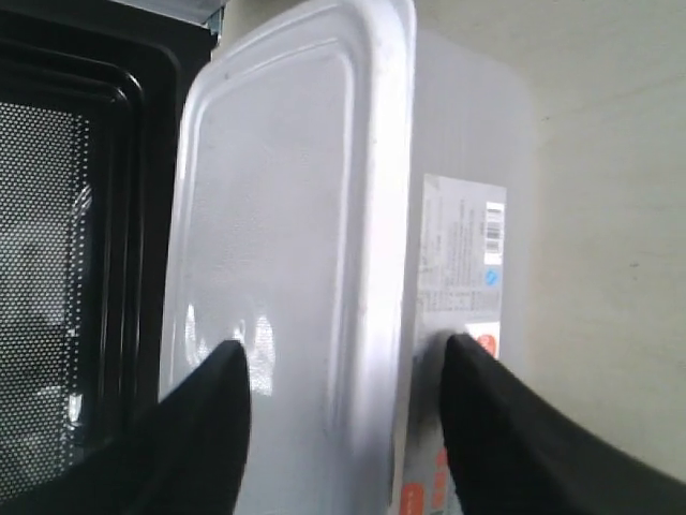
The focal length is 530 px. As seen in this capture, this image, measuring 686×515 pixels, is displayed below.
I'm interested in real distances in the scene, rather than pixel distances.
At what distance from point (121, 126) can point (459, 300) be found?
25.0 centimetres

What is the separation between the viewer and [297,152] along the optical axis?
146 millimetres

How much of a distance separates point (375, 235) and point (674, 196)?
0.069 m

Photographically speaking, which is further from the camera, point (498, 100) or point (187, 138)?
point (187, 138)

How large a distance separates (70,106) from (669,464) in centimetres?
31.3

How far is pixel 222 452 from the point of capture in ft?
0.318

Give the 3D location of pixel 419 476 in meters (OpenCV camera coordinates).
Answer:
(0.019, 0.057, 0.127)

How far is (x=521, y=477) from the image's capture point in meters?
0.074

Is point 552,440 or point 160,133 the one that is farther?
point 160,133

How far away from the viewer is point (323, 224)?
0.132 metres

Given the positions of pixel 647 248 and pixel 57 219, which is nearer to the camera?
pixel 647 248

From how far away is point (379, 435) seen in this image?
0.371ft

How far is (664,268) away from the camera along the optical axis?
0.399 feet

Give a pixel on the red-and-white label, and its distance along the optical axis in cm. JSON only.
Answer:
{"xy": [462, 268], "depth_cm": 13.4}

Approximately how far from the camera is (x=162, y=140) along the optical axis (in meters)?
0.308

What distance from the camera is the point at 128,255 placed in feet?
0.978

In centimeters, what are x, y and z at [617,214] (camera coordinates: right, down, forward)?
(6.8, -0.5, 13.1)

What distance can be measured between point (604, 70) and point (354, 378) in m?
0.100
